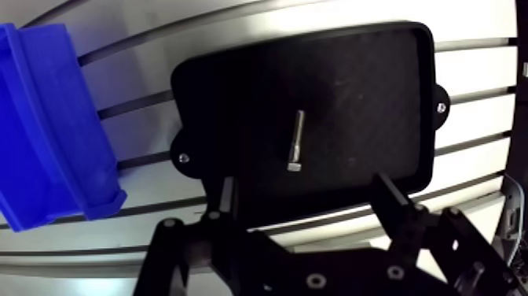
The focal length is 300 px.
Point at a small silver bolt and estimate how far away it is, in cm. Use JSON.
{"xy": [297, 142], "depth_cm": 22.8}
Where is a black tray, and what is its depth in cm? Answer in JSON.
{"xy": [370, 86], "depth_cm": 22.0}
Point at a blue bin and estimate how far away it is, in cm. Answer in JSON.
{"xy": [48, 134], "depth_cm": 16.5}
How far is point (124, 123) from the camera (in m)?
0.24
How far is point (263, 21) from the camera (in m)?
0.20
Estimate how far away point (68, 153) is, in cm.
18.5
